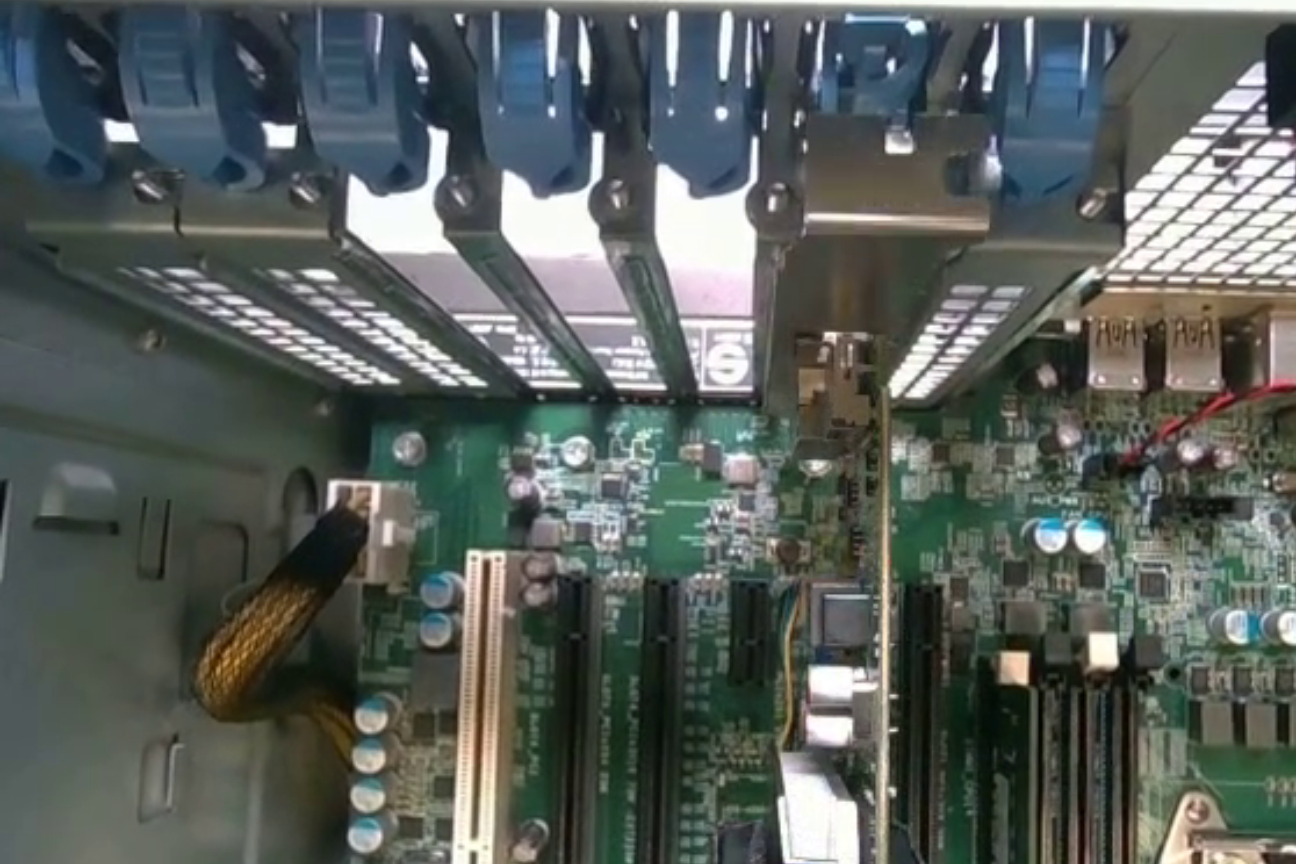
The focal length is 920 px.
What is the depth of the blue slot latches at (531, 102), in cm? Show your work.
True span ≈ 1.1 cm
Edges: (481, 109), (580, 97)
Span in the image = sqrt((580 - 481)^2 + (109 - 97)^2) = 100 px
Distance from the camera = focal length * true span / span in the image = 920 * 1.1 / 100 = 10.1 cm
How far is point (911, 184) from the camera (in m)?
0.115
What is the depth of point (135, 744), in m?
0.156
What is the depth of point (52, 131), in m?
0.108
